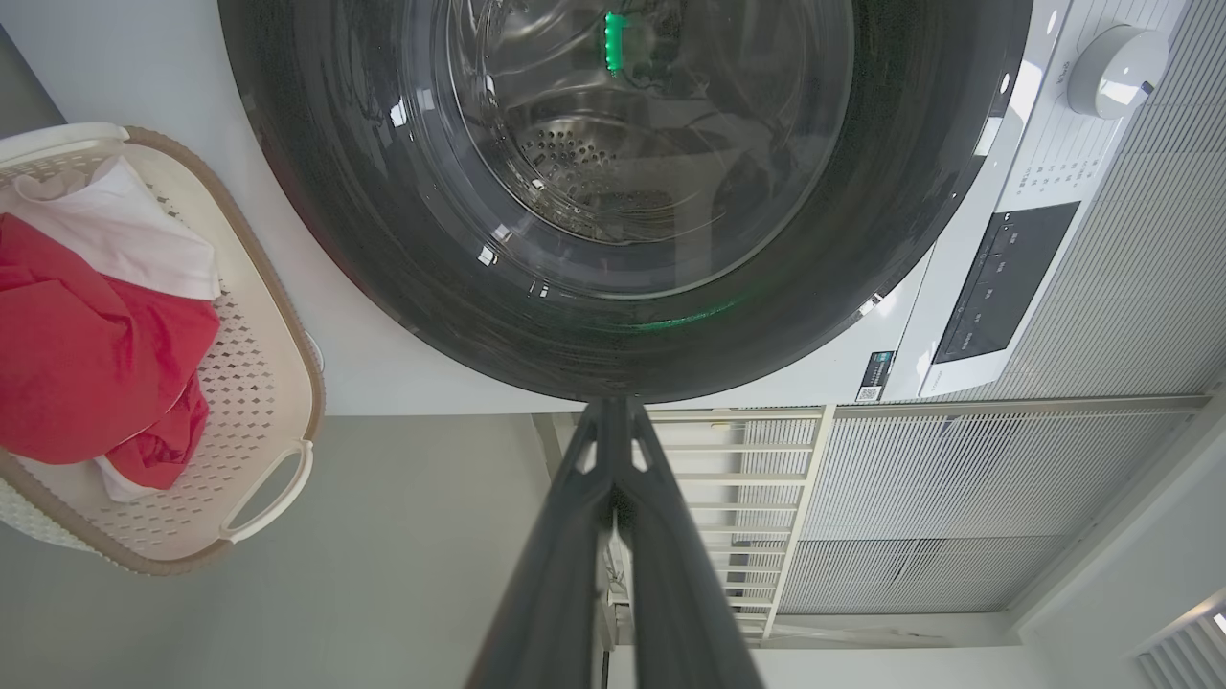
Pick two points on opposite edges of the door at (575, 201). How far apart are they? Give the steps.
Real size ≈ 46.6 cm
Edge pixels: (291, 201), (960, 201)
Size in pixels = 960 − 291 = 669 px
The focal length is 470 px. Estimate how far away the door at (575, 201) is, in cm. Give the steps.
Distance from the camera = focal length × real size / size in pixels = 470 × 46.6 / 669 = 32.7 cm
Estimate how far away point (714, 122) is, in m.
0.34
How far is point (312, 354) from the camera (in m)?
0.45
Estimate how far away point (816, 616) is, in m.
2.46
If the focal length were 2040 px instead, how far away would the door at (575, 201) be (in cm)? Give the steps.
Distance from the camera = focal length × real size / size in pixels = 2040 × 46.6 / 669 = 142.1 cm
